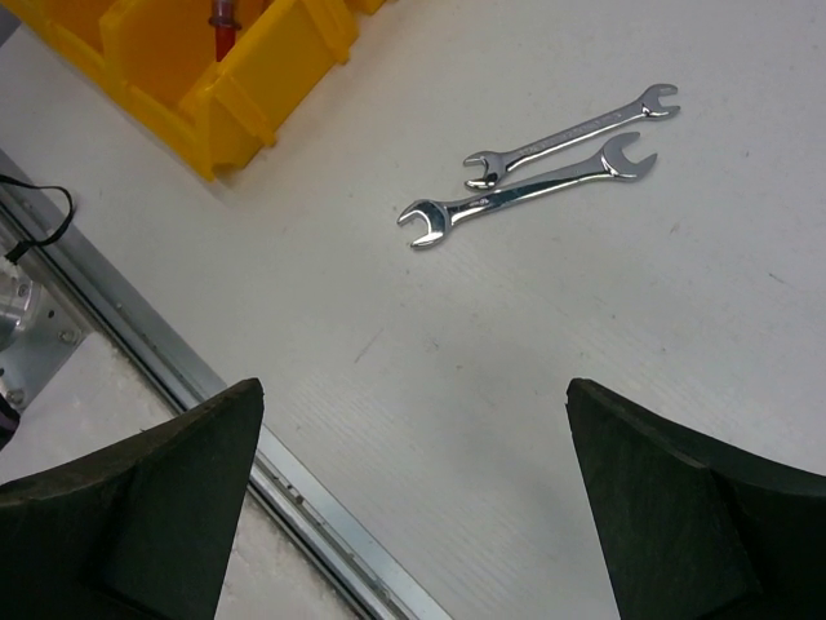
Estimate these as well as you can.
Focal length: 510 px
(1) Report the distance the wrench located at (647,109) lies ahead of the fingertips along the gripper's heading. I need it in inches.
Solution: 9.4
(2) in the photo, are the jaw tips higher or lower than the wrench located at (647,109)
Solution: lower
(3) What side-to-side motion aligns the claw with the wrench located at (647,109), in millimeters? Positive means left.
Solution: -155
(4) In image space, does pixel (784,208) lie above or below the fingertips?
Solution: above
